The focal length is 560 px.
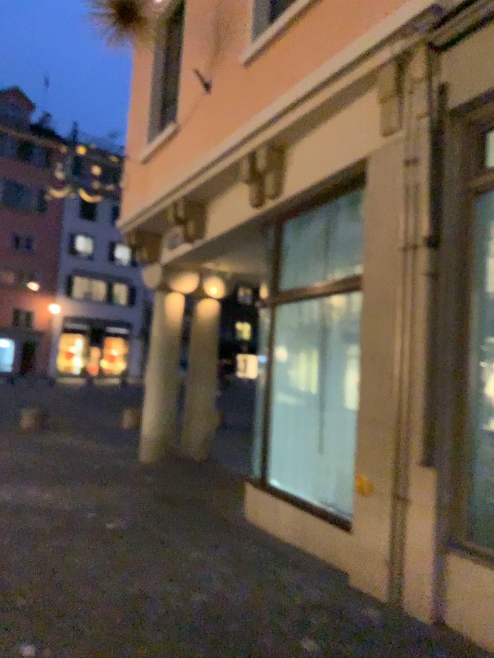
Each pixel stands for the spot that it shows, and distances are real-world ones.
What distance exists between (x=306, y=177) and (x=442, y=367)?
2.13 metres

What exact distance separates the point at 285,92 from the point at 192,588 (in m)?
3.69

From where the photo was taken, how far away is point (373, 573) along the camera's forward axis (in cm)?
337

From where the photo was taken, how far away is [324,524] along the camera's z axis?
4012mm

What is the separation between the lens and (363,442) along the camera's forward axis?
11.7 feet

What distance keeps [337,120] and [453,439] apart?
8.15 ft

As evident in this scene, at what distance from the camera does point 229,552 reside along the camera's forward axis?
4.05 meters

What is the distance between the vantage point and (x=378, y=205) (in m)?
3.66

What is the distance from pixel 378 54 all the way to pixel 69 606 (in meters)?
3.83

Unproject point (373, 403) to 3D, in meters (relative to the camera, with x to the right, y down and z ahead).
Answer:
(0.80, 0.51, 3.50)

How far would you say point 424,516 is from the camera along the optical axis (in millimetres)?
3092

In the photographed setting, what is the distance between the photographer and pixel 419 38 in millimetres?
3324

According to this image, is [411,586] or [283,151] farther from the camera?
[283,151]

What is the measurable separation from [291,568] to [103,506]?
198cm

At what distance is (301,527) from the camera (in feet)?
14.1

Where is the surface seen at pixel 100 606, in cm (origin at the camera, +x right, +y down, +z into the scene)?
(-79, 155, 302)

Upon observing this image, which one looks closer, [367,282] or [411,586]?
[411,586]

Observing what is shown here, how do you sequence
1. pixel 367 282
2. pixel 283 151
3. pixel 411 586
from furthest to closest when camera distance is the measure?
pixel 283 151 > pixel 367 282 > pixel 411 586

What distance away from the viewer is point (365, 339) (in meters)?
3.62

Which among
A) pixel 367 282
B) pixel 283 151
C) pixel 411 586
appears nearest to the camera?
pixel 411 586

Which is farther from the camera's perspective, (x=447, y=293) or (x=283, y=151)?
(x=283, y=151)

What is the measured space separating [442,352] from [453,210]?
32.0 inches

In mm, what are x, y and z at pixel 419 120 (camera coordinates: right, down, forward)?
(1045, -1213, 3357)
